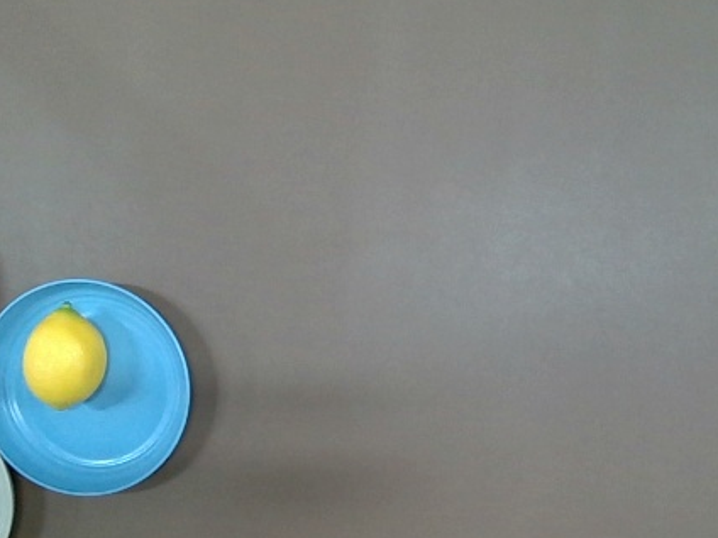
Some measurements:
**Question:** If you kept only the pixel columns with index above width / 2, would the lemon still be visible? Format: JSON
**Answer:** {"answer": "no"}

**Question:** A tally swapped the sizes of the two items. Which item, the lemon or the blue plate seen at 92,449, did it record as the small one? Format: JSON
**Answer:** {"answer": "the blue plate"}

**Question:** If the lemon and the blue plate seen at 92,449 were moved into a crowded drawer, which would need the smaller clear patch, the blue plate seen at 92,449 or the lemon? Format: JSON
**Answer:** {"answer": "the lemon"}

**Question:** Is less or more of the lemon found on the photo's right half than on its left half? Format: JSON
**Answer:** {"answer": "less"}

